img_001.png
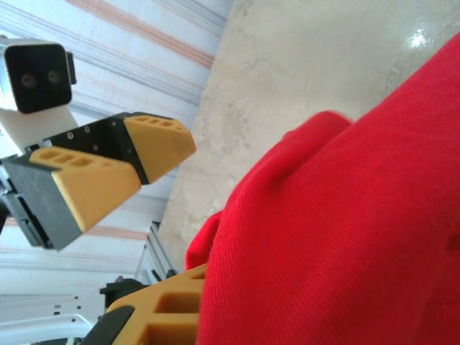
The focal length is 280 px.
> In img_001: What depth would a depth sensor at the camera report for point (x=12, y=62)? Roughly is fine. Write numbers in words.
seventeen centimetres
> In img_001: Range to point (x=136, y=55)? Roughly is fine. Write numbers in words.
sixty-eight centimetres
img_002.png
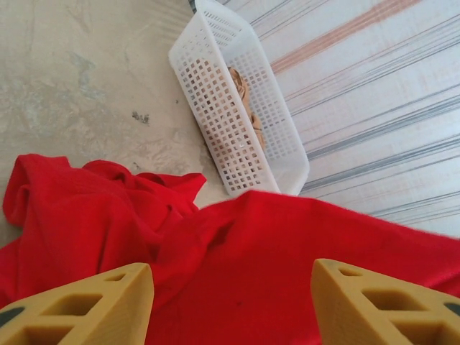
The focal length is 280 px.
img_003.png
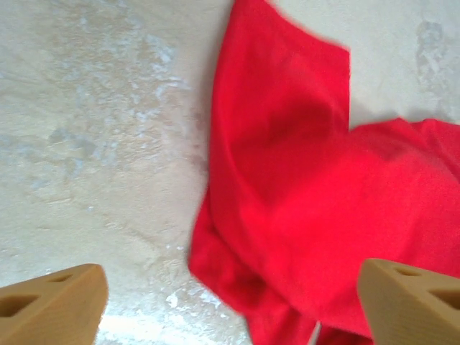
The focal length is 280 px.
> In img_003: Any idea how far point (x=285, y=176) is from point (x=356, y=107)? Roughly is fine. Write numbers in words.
fourteen centimetres
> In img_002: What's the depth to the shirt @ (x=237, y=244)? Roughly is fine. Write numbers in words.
sixteen centimetres
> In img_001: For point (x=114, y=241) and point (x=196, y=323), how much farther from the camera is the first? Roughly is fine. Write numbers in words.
seventy-two centimetres
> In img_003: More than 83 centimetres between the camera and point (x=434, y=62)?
no
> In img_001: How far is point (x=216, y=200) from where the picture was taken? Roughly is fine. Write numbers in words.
fifty-three centimetres
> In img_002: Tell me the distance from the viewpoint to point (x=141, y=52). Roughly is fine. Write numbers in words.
forty-two centimetres
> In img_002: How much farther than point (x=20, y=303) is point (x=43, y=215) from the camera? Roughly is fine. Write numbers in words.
ten centimetres
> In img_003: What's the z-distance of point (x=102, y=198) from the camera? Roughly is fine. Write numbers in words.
seventeen centimetres
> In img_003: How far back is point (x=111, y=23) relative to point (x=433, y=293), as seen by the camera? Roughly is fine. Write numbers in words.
ten centimetres
